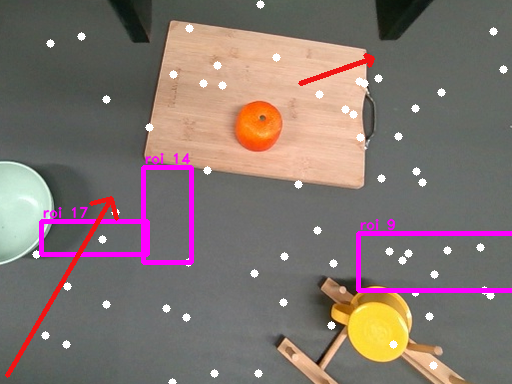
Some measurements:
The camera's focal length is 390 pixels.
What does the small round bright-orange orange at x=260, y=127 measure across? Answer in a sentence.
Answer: The small round bright-orange orange at x=260, y=127 is approximately 2.6 inches in width.
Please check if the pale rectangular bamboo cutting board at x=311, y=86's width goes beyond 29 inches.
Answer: Nope.
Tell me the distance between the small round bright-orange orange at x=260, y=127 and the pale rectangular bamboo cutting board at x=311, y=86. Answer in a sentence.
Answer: Going straight from the small round bright-orange orange at x=260, y=127 to the pale rectangular bamboo cutting board at x=311, y=86 covers 5.5 inches.
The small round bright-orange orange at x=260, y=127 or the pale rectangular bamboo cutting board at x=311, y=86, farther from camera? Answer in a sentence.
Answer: Of the small round bright-orange orange at x=260, y=127 and the pale rectangular bamboo cutting board at x=311, y=86, the one farther from the camera is the pale rectangular bamboo cutting board.
